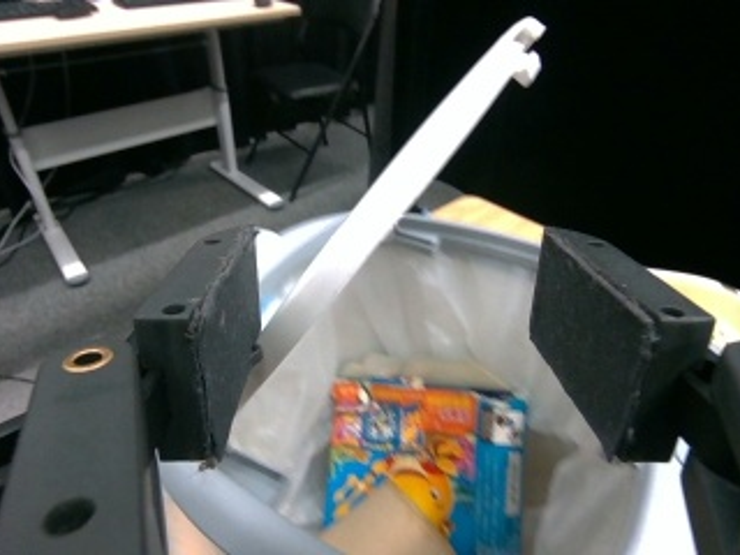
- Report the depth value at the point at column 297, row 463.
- 0.28 meters
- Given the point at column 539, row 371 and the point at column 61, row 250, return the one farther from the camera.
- the point at column 61, row 250
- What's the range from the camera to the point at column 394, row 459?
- 0.31 meters
